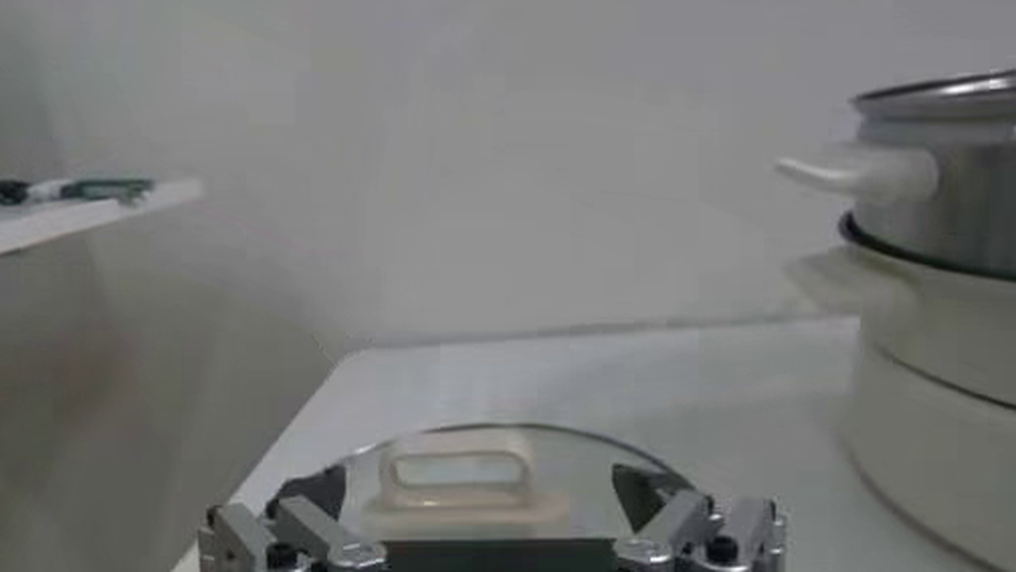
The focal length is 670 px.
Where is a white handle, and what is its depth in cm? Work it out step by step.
Pixel: (873, 174)
Endpoints: (776, 164), (939, 181)
Apparent size = sqrt((939 - 776)^2 + (181 - 164)^2) = 164 px
Real size ≈ 8.0 cm
Distance from the camera = focal length * real size / apparent size = 670 * 8.0 / 164 = 32.7 cm
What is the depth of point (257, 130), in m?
0.682
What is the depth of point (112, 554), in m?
0.878
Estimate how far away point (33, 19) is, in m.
0.682
